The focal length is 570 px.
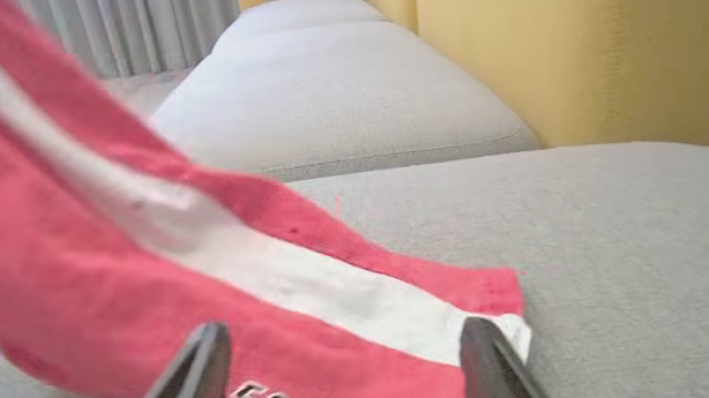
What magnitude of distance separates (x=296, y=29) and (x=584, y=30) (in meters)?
1.037

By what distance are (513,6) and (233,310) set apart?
746 millimetres

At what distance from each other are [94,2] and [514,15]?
3.385 m

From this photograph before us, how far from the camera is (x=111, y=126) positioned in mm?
249

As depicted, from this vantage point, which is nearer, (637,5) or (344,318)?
(344,318)

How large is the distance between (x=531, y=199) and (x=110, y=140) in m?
0.267

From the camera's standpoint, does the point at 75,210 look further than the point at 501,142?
No

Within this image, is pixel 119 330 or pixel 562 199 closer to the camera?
pixel 119 330

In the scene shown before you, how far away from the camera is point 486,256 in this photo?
1.048ft

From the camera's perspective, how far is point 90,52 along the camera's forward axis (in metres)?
3.628

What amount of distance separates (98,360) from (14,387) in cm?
10.5

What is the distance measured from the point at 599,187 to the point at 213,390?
370mm

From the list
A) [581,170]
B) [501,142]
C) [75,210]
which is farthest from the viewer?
[501,142]

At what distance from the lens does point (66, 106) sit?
0.785ft

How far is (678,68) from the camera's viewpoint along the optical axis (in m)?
0.602

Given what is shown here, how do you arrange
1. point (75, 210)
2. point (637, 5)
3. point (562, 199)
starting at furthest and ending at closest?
1. point (637, 5)
2. point (562, 199)
3. point (75, 210)

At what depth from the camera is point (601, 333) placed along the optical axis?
0.825ft

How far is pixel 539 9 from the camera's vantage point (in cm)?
74.1

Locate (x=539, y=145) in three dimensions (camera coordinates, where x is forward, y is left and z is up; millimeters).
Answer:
(716, -224, 62)

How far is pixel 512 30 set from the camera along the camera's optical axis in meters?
0.844

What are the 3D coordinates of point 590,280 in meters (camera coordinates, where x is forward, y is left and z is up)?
(0.290, -0.120, -0.042)

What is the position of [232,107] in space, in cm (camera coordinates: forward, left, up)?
(80.1, 16.7, 12.2)

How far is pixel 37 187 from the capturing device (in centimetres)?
20.4
